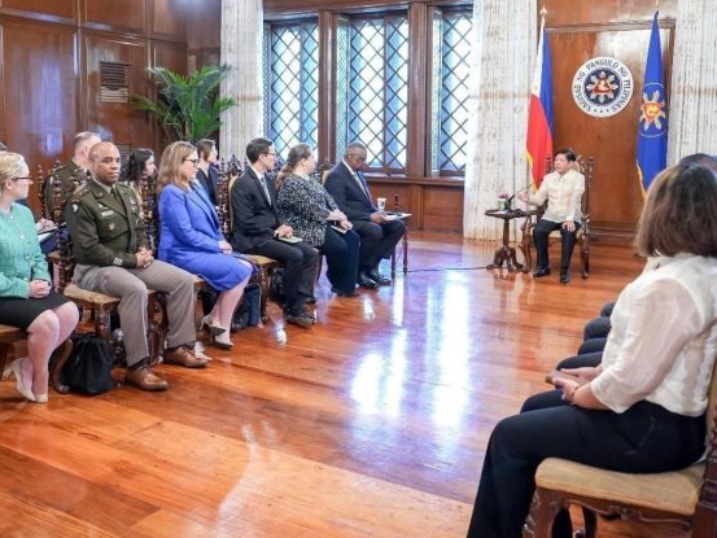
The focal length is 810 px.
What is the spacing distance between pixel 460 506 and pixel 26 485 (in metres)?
1.39

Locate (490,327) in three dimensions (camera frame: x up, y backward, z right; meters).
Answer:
(-0.34, -4.80, 0.78)

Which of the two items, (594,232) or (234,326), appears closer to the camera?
(234,326)

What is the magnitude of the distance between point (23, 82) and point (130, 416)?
20.6 ft

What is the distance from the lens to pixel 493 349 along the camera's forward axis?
4.32 meters

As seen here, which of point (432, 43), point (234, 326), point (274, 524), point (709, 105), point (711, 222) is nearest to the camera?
point (711, 222)

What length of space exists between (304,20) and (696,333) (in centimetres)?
882

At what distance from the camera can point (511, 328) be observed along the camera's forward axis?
15.7 feet

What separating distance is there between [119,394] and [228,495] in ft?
3.92

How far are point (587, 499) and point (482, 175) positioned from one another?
6955 millimetres

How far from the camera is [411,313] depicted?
16.9 feet

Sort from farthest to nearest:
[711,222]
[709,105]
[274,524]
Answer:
[709,105], [274,524], [711,222]

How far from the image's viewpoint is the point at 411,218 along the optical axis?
944 centimetres

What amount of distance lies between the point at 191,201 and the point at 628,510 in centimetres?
302

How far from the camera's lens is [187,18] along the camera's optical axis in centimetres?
1031

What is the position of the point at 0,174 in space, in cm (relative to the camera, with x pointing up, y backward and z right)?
(38, -324, -143)

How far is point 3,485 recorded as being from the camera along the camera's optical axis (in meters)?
2.62

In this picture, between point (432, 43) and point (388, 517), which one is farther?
point (432, 43)

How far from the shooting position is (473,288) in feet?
19.6

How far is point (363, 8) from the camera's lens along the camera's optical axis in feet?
30.2

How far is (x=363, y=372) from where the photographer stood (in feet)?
12.8

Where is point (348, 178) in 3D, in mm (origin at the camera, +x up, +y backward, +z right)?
(669, -5986, -76)

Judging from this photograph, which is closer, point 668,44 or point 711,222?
point 711,222
